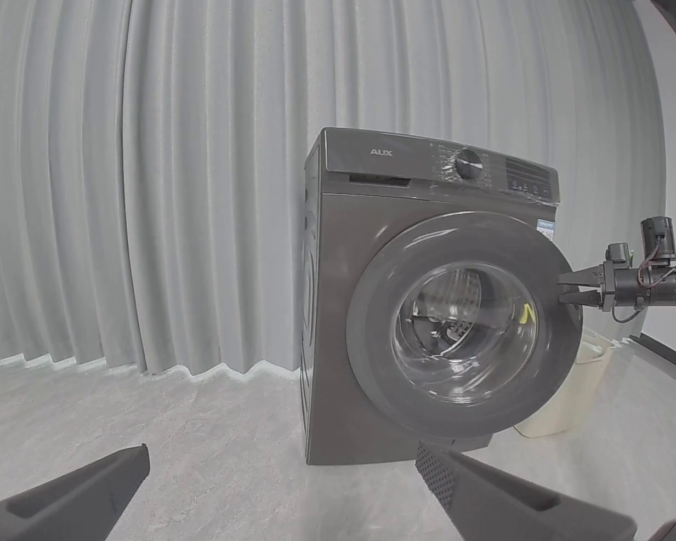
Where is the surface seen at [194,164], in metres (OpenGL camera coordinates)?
(-0.509, 0.407, -0.939)

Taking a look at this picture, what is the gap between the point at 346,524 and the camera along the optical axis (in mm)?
526

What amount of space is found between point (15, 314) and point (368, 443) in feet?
5.25

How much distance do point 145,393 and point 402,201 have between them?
3.634 feet

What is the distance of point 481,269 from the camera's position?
64.8 centimetres

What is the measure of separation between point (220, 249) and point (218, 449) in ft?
2.32

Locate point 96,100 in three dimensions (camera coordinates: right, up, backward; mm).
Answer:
(-861, 690, -754)

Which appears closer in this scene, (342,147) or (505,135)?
(342,147)

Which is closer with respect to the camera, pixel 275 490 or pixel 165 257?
pixel 275 490

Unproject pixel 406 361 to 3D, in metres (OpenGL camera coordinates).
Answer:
(0.165, -0.208, -0.650)

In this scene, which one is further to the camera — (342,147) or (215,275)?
(215,275)

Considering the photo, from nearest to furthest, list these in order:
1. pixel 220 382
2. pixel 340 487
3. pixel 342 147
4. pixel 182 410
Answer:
1. pixel 342 147
2. pixel 340 487
3. pixel 182 410
4. pixel 220 382

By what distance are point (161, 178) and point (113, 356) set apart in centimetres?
78.8

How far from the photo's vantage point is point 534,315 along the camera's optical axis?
27.07 inches

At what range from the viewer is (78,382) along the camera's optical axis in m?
0.83

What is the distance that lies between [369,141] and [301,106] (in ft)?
1.95

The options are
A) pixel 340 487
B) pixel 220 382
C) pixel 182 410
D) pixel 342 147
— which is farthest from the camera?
pixel 220 382

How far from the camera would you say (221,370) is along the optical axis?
3.713 ft

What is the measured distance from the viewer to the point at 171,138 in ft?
2.84

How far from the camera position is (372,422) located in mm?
672

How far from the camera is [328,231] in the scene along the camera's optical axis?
55.5 centimetres

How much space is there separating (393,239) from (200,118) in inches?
33.65

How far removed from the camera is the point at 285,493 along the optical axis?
595 mm
